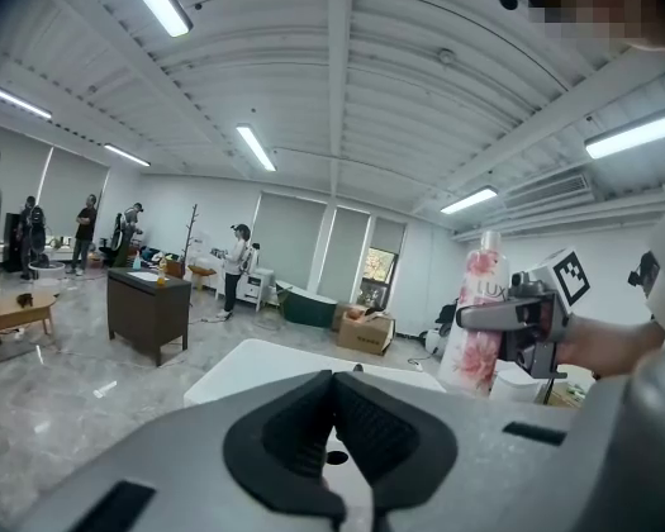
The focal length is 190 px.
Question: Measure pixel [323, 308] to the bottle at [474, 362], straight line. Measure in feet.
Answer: 11.8

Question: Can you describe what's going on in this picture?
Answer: In a big bright room, a gripper with a black-and-white square marker is holding a pink and white floral bottle, while another gripper's dark jaws are in the foreground. Several people are standing farther back among desks, tables and boxes. The walls and ceiling are white, and there are tall windows with grey blinds.

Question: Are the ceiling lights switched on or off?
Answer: Switched on

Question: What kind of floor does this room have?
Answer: The floor is a shiny, grey, marble-like surface.

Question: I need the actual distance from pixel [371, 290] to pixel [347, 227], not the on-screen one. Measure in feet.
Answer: 5.4

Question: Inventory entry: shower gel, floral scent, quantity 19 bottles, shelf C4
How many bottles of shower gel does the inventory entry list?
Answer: 19 bottles

